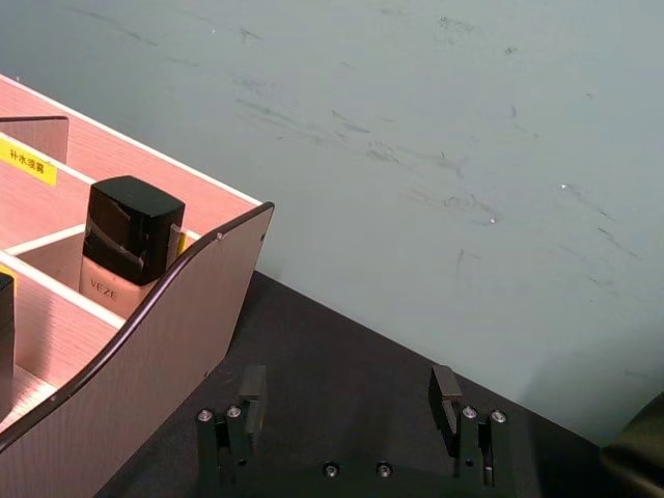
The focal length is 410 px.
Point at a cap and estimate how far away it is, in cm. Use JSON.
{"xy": [135, 218], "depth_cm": 18.5}
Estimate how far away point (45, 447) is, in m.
0.149
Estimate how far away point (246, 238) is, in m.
0.244
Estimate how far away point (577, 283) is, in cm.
36.6
